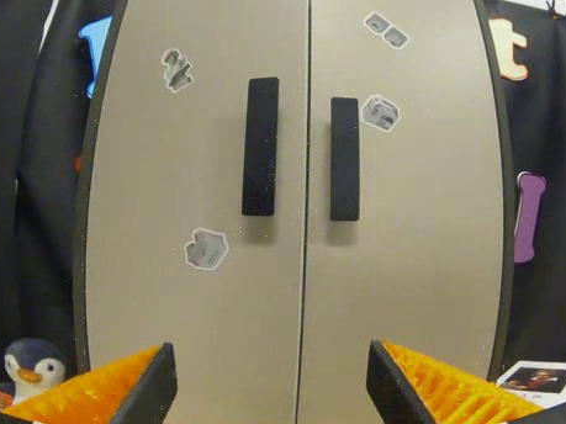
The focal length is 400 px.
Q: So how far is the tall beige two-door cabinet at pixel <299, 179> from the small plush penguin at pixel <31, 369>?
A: 0.523m
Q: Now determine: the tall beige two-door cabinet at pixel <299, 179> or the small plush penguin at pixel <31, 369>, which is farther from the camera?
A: the small plush penguin
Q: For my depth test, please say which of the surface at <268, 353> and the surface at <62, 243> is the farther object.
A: the surface at <62, 243>
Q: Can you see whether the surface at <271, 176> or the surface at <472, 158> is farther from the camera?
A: the surface at <472, 158>
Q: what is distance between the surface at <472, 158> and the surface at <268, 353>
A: 0.333m
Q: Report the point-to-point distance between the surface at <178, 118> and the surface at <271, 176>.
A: 0.132m
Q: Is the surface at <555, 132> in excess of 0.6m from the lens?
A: yes
